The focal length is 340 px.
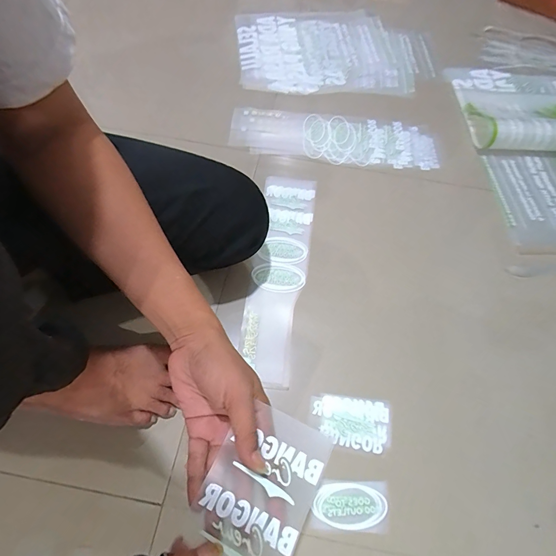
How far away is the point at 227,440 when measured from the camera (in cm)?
31.7

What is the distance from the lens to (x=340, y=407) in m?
0.473

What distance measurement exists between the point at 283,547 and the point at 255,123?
693 mm

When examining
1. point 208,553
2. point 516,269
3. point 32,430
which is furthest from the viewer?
point 516,269

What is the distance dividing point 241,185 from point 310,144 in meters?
0.284

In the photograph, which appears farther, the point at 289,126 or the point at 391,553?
the point at 289,126

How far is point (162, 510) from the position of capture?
0.414m

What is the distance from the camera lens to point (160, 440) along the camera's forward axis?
452 mm

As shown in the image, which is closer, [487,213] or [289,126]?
[487,213]

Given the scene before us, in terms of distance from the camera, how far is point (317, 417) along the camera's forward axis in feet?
1.525

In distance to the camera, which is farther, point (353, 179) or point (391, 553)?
point (353, 179)

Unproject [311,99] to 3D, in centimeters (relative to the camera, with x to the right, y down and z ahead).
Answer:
(7.5, -39.5, 75.7)

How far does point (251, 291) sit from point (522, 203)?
0.533 m

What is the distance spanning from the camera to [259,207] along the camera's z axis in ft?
1.573

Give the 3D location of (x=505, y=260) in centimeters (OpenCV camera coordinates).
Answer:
(38.8, -3.0, 58.5)

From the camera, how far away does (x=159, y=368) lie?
462mm

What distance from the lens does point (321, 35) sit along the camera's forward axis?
0.860m

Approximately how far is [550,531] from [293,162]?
2.168ft

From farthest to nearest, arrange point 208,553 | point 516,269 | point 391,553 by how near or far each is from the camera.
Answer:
point 516,269, point 391,553, point 208,553

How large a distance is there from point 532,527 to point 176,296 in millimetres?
507

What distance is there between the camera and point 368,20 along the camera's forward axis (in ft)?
2.890

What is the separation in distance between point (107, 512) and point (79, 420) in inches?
4.56

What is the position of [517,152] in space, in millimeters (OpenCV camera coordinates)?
(487, -256, 698)
